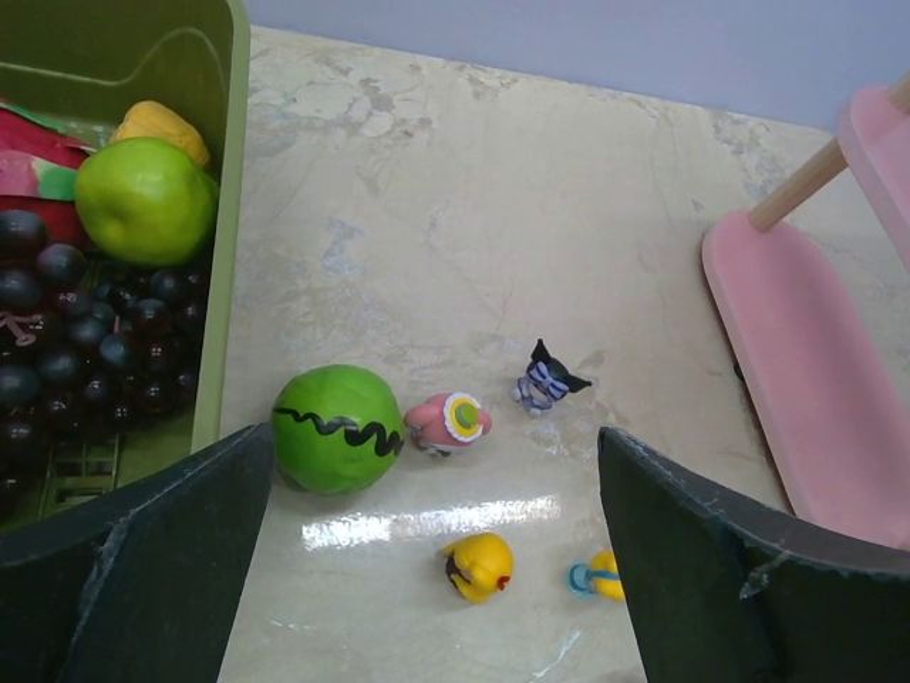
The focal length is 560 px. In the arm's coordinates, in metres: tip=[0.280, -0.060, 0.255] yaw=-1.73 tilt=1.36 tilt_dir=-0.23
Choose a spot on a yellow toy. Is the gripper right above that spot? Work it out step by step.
Yellow toy: pixel (478, 561)
Spot straight below the gripper: (334, 562)
Gap right in the picture: about 0.079 m
Gap up in the picture: about -0.002 m
Picture right, in the arm's axes = (cos(yaw), sin(yaw)) = (cos(-1.73), sin(-1.73)) = (-0.159, -0.987)
Picture up, in the arm's axes = (-sin(yaw), cos(yaw)) = (0.987, -0.159)
Move = gap right * picture right + gap up * picture up = 0.079 * (-0.159, -0.987) + (-0.002) * (0.987, -0.159) = (-0.015, -0.078) m
Goal = tip + move = (0.280, -0.060) + (-0.015, -0.078) = (0.265, -0.138) m
Distance to move = sqrt((-0.015)^2 + (-0.078)^2) = 0.079 m
Lined up (within 0.02 m)? 0.079 >= 0.02, so no
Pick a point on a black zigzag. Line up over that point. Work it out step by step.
Black zigzag: pixel (356, 437)
Spot straight below the gripper: (334, 562)
Gap right in the picture: about -0.002 m
Gap up in the picture: about 0.057 m
Picture right, in the arm's axes = (cos(yaw), sin(yaw)) = (cos(-1.73), sin(-1.73)) = (-0.159, -0.987)
Picture up, in the arm's axes = (-sin(yaw), cos(yaw)) = (0.987, -0.159)
Move = gap right * picture right + gap up * picture up = -0.002 * (-0.159, -0.987) + 0.057 * (0.987, -0.159) = (0.057, -0.007) m
Goal = tip + move = (0.280, -0.060) + (0.057, -0.007) = (0.337, -0.067) m
Distance to move = sqrt(0.057^2 + (-0.007)^2) = 0.057 m
Lined up before the move (within 0.02 m)? 0.057 >= 0.02, so no
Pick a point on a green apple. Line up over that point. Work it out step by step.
Green apple: pixel (147, 205)
Spot straight below the gripper: (334, 562)
Gap right in the picture: about -0.128 m
Gap up in the picture: about 0.158 m
Picture right, in the arm's axes = (cos(yaw), sin(yaw)) = (cos(-1.73), sin(-1.73)) = (-0.159, -0.987)
Picture up, in the arm's axes = (-sin(yaw), cos(yaw)) = (0.987, -0.159)
Move = gap right * picture right + gap up * picture up = -0.128 * (-0.159, -0.987) + 0.158 * (0.987, -0.159) = (0.176, 0.101) m
Goal = tip + move = (0.280, -0.060) + (0.176, 0.101) = (0.456, 0.041) m
Distance to move = sqrt(0.176^2 + 0.101^2) = 0.203 m
Lined up before the move (within 0.02 m)? 0.203 >= 0.02, so no
